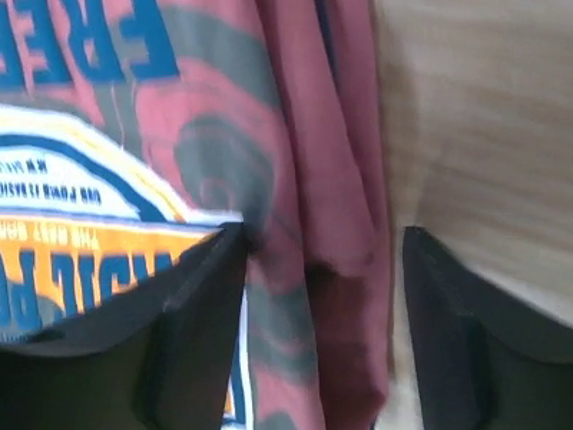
what depth is point (125, 56) at 14.5 centimeters
what is distance of point (496, 225) to the camera 13.7 centimeters
Depth check: which is nearer the camera, point (35, 280) or point (396, 102)? point (396, 102)
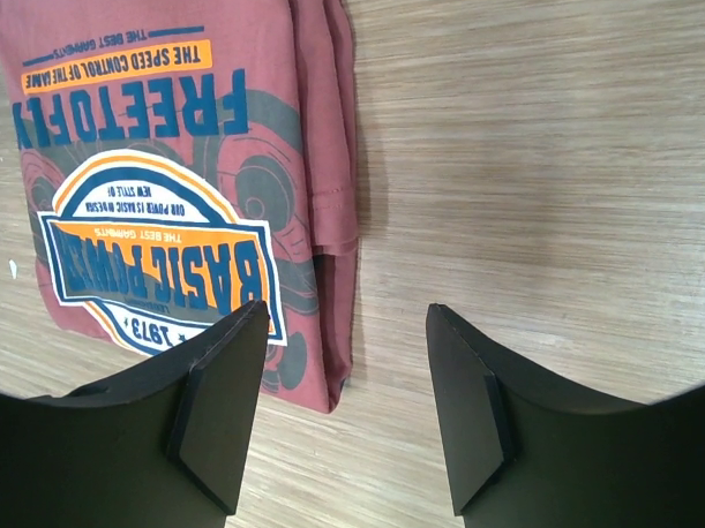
what depth is point (489, 355) at 9.6 centimeters
what is distance of point (323, 227) to the camera 19.4 centimeters
Depth check: which is nearer the camera, point (658, 286) or point (256, 348)? point (256, 348)
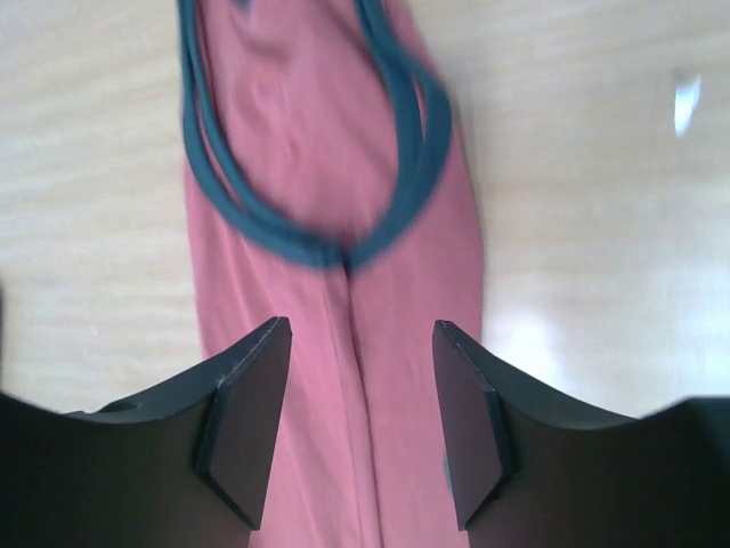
what depth is point (534, 304) at 24.9 centimeters
what is distance of point (337, 27) to the camera 27.1 centimeters
Depth check: which is nearer the camera, point (189, 94) or point (567, 405)? point (567, 405)
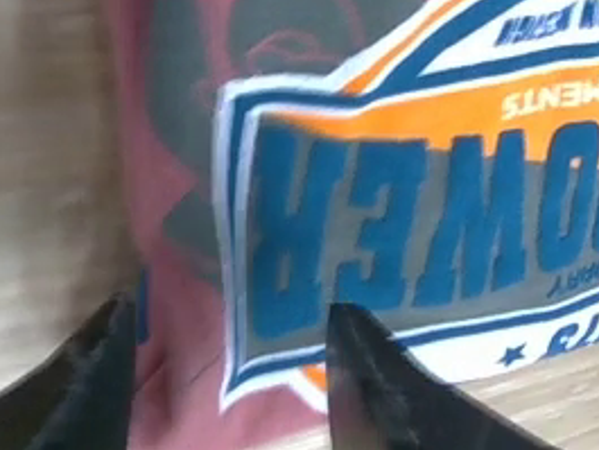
what depth is point (35, 152) at 14.7 centimeters
what is distance of point (145, 55) to the camera 12.4 centimeters
Depth check: which is nearer the camera, point (516, 283) or point (159, 143)? point (159, 143)
